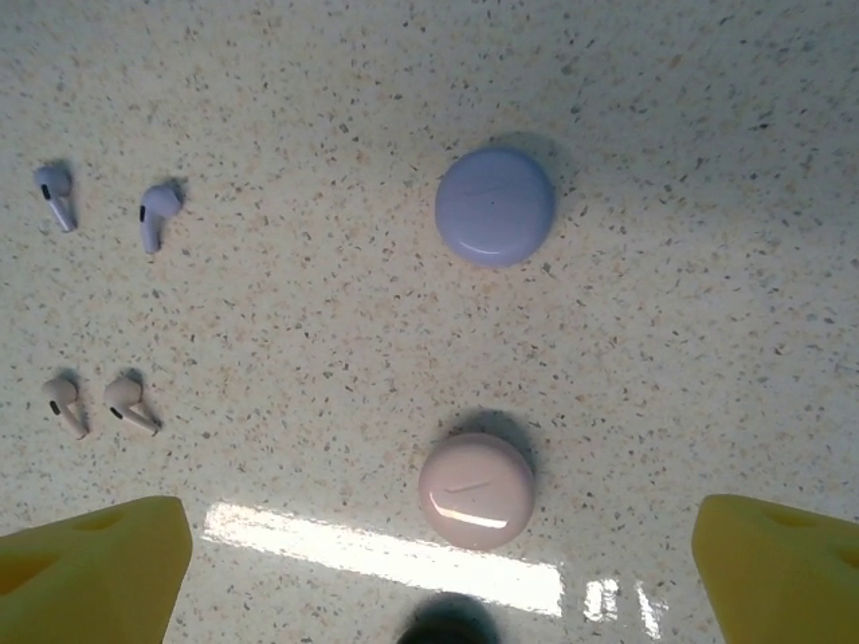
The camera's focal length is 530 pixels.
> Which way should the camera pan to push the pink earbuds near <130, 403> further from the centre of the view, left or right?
right
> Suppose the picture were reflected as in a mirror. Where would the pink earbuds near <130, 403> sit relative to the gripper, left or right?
right
